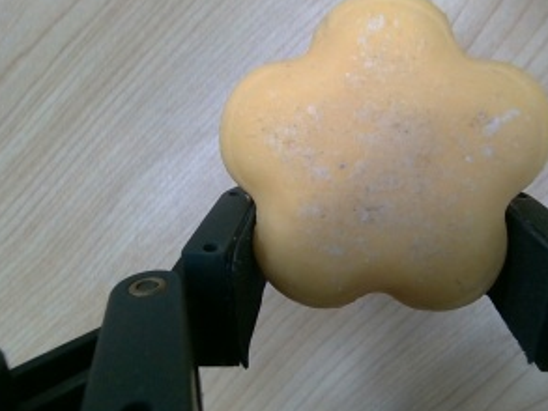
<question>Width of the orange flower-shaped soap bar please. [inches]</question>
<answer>The orange flower-shaped soap bar is roughly 2.0 inches across.</answer>
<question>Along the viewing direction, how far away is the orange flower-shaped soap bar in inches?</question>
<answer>Measured from the camera, the orange flower-shaped soap bar is 2.4 inches away.</answer>
